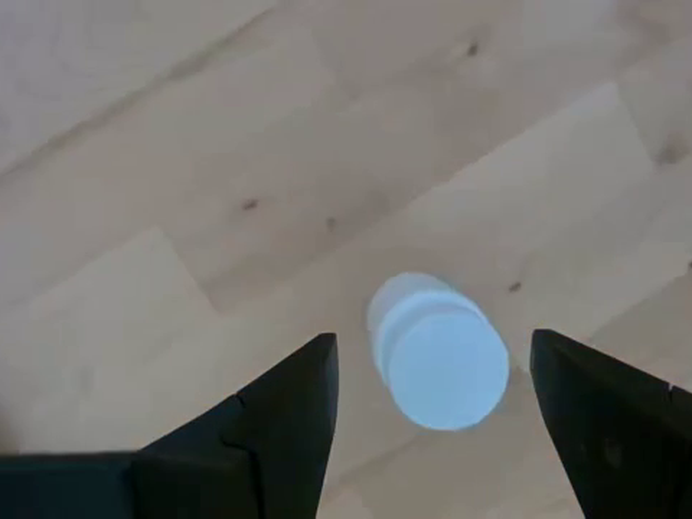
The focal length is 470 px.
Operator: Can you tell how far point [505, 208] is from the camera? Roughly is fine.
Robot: approx. 20 centimeters
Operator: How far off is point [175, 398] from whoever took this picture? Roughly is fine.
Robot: approx. 21 centimeters
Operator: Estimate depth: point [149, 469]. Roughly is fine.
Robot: approx. 4 centimeters
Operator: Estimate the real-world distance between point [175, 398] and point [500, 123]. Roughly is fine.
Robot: approx. 19 centimeters
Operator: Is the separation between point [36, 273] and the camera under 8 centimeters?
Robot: no
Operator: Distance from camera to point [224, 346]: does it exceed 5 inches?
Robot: yes
